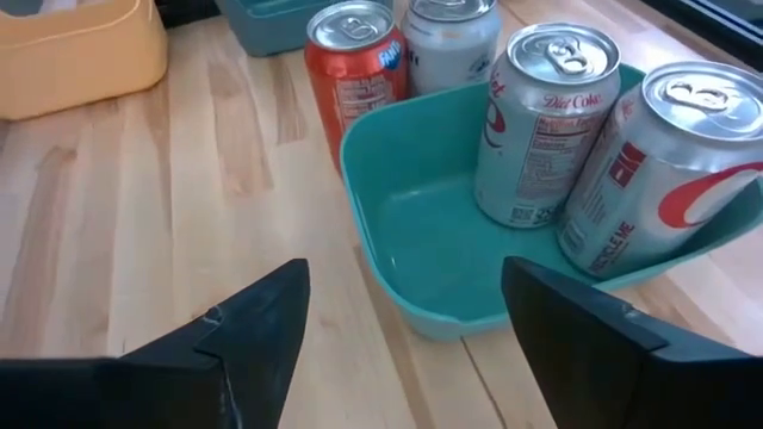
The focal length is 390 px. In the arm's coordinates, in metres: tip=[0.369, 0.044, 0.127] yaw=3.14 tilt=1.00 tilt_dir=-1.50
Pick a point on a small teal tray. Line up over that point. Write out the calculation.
Small teal tray: pixel (429, 256)
Where the gripper would land: (428, 390)
Gap right in the image: about 0.007 m
Gap up in the image: about 0.085 m
Image right, in the arm's axes = (cos(yaw), sin(yaw)) = (cos(3.14), sin(3.14)) = (-1.000, 0.002)
Image up, in the arm's axes = (-sin(yaw), cos(yaw)) = (-0.002, -1.000)
Move = gap right * image right + gap up * image up = 0.007 * (-1.000, 0.002) + 0.085 * (-0.002, -1.000) = (-0.007, -0.085) m
New position = tip + move = (0.369, 0.044) + (-0.007, -0.085) = (0.362, -0.041) m
Distance to move = sqrt((-0.007)^2 + (-0.085)^2) = 0.085 m
Lined up before moving (within 0.02 m)? 0.085 >= 0.02, so no
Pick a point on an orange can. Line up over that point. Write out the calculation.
Orange can: pixel (354, 72)
Where the gripper would land: (428, 390)
Gap right in the image: about -0.030 m
Gap up in the image: about 0.155 m
Image right, in the arm's axes = (cos(yaw), sin(yaw)) = (cos(3.14), sin(3.14)) = (-1.000, 0.002)
Image up, in the arm's axes = (-sin(yaw), cos(yaw)) = (-0.002, -1.000)
Move = gap right * image right + gap up * image up = -0.030 * (-1.000, 0.002) + 0.155 * (-0.002, -1.000) = (0.030, -0.155) m
New position = tip + move = (0.369, 0.044) + (0.030, -0.155) = (0.399, -0.111) m
Distance to move = sqrt(0.030^2 + (-0.155)^2) = 0.158 m
Lined up before moving (within 0.02 m)? 0.158 >= 0.02, so no
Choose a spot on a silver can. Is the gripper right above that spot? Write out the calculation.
Silver can: pixel (452, 42)
Where the gripper would land: (428, 390)
Gap right in the image: about 0.029 m
Gap up in the image: about 0.172 m
Image right, in the arm's axes = (cos(yaw), sin(yaw)) = (cos(3.14), sin(3.14)) = (-1.000, 0.002)
Image up, in the arm's axes = (-sin(yaw), cos(yaw)) = (-0.002, -1.000)
Move = gap right * image right + gap up * image up = 0.029 * (-1.000, 0.002) + 0.172 * (-0.002, -1.000) = (-0.029, -0.172) m
New position = tip + move = (0.369, 0.044) + (-0.029, -0.172) = (0.340, -0.128) m
Distance to move = sqrt((-0.029)^2 + (-0.172)^2) = 0.174 m
Lined up (within 0.02 m)? 0.174 >= 0.02, so no
